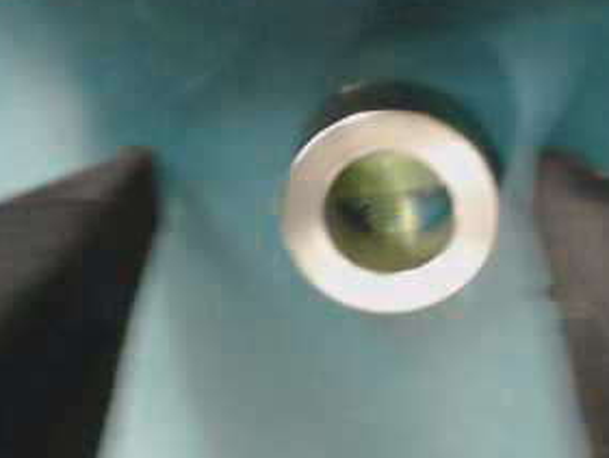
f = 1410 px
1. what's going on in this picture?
a blurry close-up shows a shiny silver ring-shaped part with a greenish center against a teal background, with a dark gripper finger on each side.
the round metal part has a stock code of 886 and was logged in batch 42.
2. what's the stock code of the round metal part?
its stock code is 886.
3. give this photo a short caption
shiny metal ring between dark gripper fingers
4. Say whether the point located at (389,211) is located less than 3 inches from the camera that shot this.
No
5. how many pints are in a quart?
two pints
